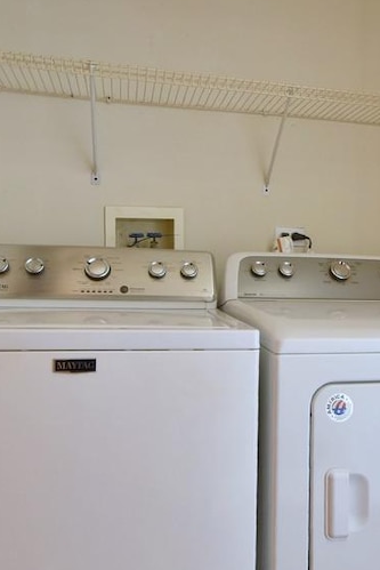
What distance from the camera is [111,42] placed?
195 centimetres

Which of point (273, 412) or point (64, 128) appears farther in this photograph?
point (64, 128)

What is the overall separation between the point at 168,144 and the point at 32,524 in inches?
53.8

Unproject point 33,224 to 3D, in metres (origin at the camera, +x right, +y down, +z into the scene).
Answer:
(-0.54, -0.22, 1.95)

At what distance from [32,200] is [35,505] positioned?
1156mm

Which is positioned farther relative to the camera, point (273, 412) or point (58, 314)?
point (58, 314)

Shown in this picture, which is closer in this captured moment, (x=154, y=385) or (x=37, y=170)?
(x=154, y=385)

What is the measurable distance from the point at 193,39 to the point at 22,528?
5.54 feet

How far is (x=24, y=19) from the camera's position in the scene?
1.91 m

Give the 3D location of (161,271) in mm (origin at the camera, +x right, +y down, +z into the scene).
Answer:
(-84, -44, 1697)

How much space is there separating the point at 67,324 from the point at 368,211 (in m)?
1.46

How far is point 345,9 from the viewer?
6.86 ft

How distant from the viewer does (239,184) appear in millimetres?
2059

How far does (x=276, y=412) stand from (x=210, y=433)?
143mm

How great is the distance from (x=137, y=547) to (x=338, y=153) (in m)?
1.62

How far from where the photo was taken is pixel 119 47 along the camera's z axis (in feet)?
6.42

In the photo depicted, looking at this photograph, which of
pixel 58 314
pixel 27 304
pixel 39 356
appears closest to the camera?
pixel 39 356

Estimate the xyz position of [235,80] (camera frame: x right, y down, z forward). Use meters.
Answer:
(0.15, -0.66, 1.71)

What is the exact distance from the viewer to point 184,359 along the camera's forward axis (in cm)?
111

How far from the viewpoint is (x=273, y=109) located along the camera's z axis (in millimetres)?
2029

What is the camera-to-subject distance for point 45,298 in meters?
1.63

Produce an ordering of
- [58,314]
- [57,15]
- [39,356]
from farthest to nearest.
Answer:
[57,15], [58,314], [39,356]

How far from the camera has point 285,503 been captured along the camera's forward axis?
1123mm
